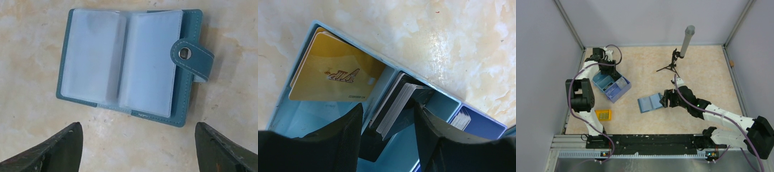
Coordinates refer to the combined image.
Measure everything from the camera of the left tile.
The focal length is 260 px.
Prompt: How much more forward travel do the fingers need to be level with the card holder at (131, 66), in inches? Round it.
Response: Estimated 4 inches.

